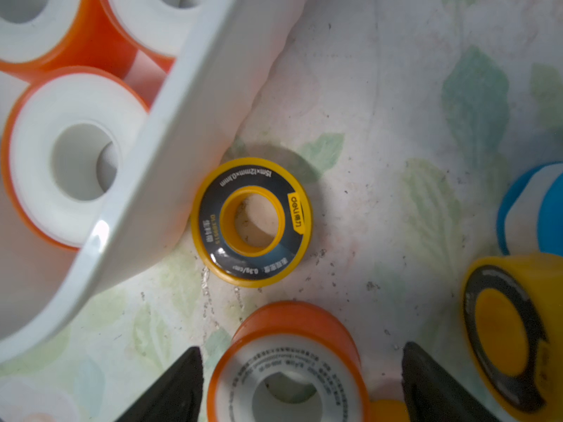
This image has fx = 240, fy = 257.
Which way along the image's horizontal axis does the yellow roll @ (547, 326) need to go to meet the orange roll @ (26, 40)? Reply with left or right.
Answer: left
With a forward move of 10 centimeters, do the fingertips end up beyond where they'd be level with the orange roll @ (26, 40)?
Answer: yes
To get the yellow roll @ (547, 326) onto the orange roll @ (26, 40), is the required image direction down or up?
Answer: up
